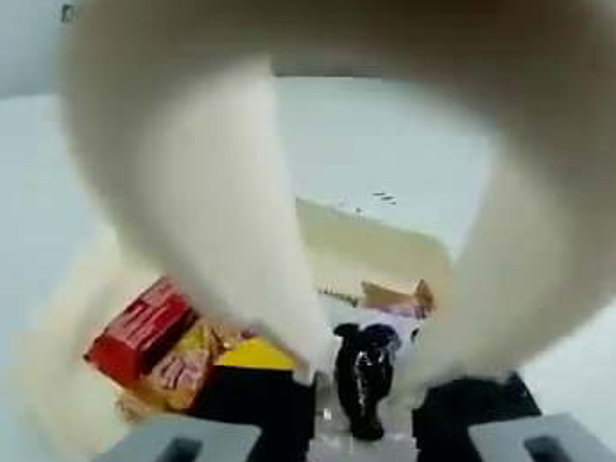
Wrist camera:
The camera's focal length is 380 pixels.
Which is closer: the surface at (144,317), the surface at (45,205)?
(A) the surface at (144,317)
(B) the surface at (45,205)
(A) the surface at (144,317)
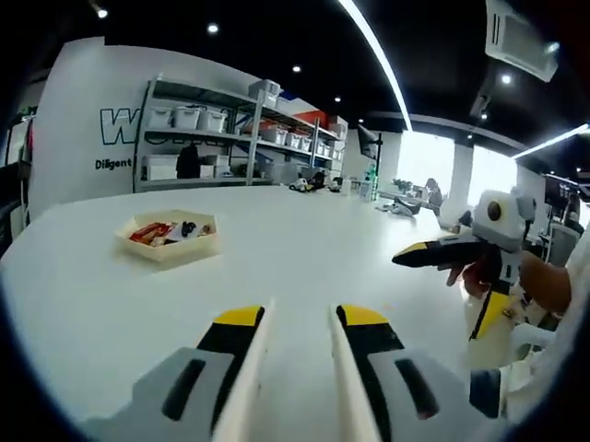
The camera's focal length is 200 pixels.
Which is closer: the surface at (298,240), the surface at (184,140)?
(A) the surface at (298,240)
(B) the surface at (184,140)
(A) the surface at (298,240)
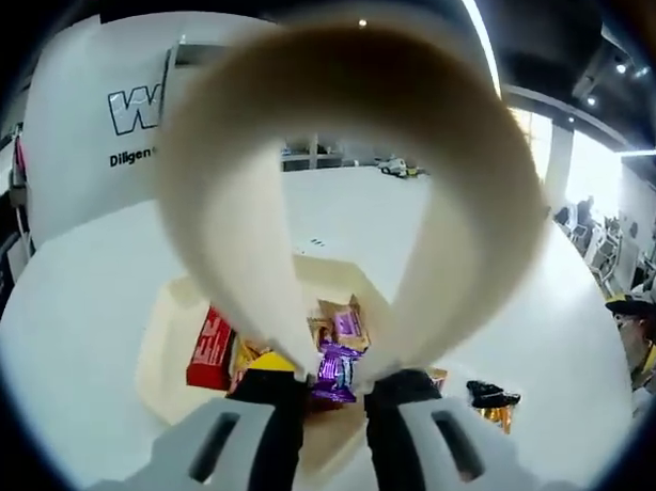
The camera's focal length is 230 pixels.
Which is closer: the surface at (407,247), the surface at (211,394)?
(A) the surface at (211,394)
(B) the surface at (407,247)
(A) the surface at (211,394)
